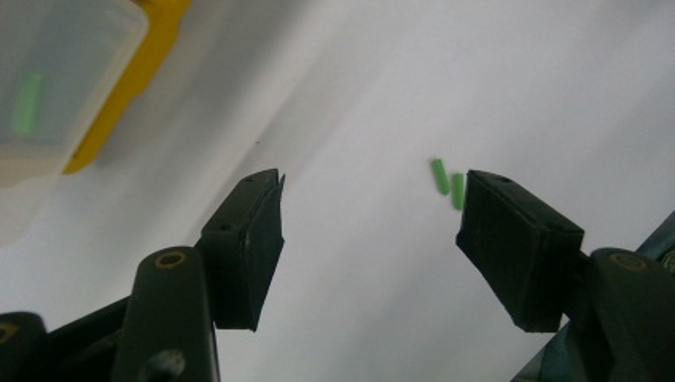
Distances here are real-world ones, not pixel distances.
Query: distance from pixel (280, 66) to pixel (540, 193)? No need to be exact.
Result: 21 centimetres
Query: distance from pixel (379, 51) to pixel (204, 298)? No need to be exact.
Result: 22 centimetres
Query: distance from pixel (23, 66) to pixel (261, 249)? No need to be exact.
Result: 19 centimetres
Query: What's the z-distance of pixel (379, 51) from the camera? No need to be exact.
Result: 24 centimetres
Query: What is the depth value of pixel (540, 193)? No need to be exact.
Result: 24 centimetres
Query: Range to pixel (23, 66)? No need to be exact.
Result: 18 centimetres
